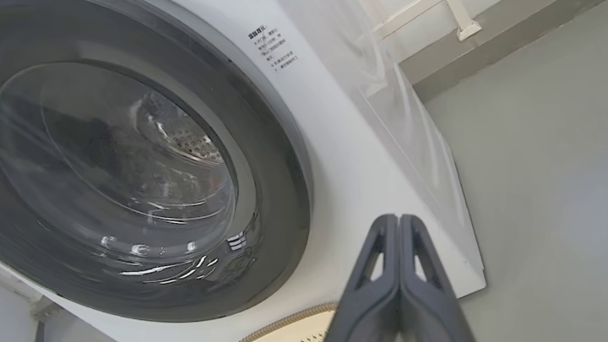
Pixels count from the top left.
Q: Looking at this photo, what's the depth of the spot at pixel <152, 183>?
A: Approx. 578mm
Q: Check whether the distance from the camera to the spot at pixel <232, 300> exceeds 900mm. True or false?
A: False
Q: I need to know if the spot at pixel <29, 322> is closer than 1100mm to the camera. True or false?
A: False
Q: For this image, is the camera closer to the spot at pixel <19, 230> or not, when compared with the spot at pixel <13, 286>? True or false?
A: True
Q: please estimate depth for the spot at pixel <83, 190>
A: Approx. 619mm
